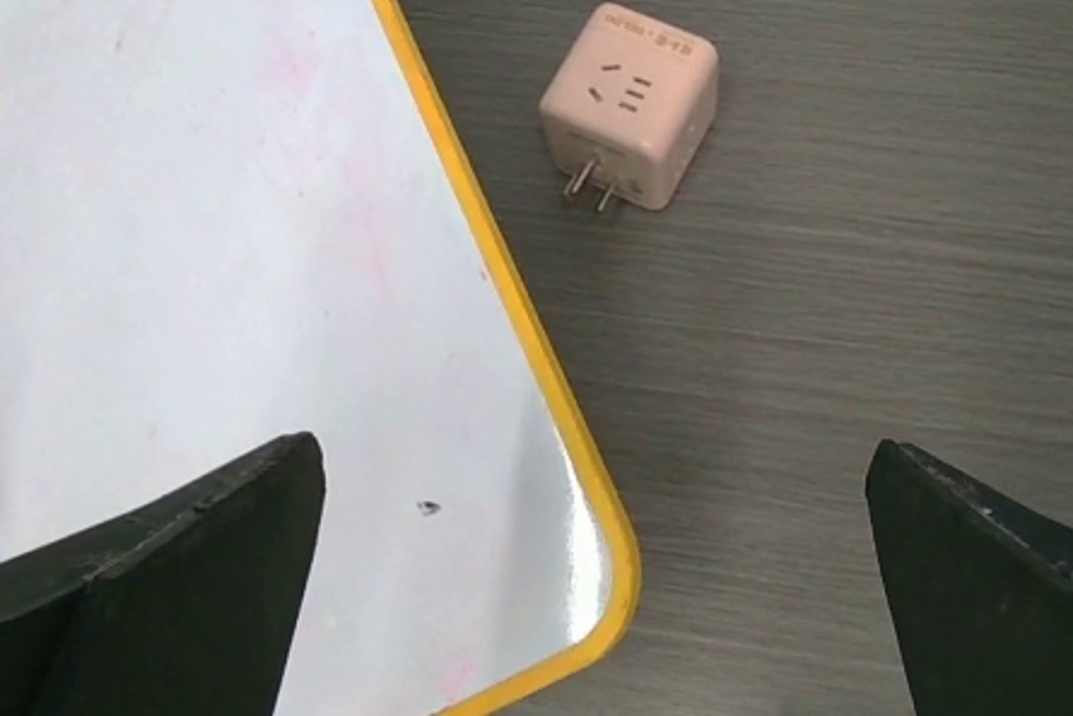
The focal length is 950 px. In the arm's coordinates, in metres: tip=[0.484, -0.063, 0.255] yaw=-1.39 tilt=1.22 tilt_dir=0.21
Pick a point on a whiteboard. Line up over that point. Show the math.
Whiteboard: at (179, 227)
Spot straight below the gripper: (617, 539)
Offset right in the picture ≈ -0.149 m
Offset up in the picture ≈ 0.110 m
Picture right, in the arm's axes = (cos(yaw), sin(yaw)) = (cos(-1.39), sin(-1.39)) = (0.180, -0.984)
Picture up, in the arm's axes = (-sin(yaw), cos(yaw)) = (0.984, 0.180)
Move = offset right × picture right + offset up × picture up = -0.149 × (0.180, -0.984) + 0.110 × (0.984, 0.180) = (0.081, 0.166) m
Goal = tip + move = (0.484, -0.063) + (0.081, 0.166) = (0.565, 0.103) m
Distance to move = √(0.081² + 0.166²) = 0.185 m
Already lined up (within 0.02 m)? 0.185 ≥ 0.02, so no
